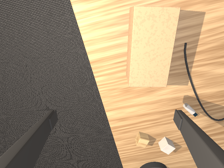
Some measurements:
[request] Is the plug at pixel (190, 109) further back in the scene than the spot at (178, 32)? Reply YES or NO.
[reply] YES
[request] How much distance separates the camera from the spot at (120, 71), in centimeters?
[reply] 31.7 centimeters
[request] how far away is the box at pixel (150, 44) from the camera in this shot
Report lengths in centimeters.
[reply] 23.5 centimeters
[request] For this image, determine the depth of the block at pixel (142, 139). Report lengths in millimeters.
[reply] 365 millimeters
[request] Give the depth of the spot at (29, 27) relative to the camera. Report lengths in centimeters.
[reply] 86.3 centimeters
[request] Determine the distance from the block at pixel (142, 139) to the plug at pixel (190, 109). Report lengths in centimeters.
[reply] 13.3 centimeters
